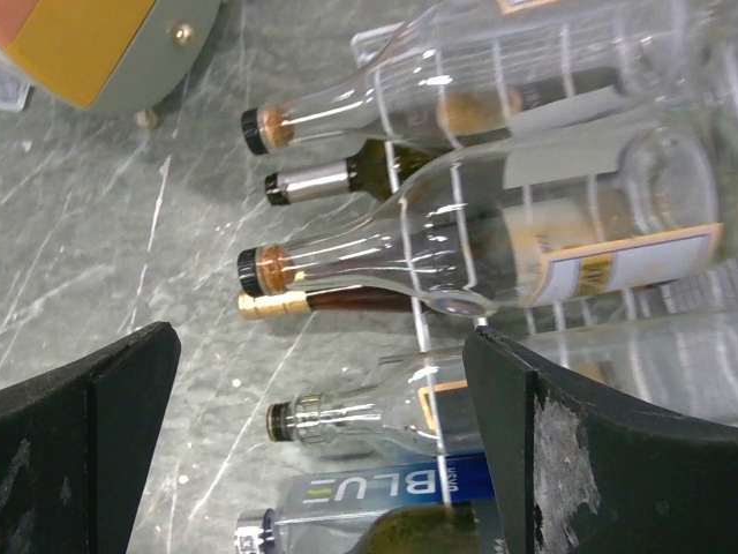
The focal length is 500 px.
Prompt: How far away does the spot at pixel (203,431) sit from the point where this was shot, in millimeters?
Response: 431mm.

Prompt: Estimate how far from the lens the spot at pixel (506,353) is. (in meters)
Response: 0.115m.

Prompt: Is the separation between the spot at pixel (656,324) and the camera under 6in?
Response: No.

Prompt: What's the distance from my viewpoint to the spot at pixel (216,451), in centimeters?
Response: 42.6cm.

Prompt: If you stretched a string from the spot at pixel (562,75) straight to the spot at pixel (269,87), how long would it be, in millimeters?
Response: 316mm.

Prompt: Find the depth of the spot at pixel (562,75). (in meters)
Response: 0.259m.

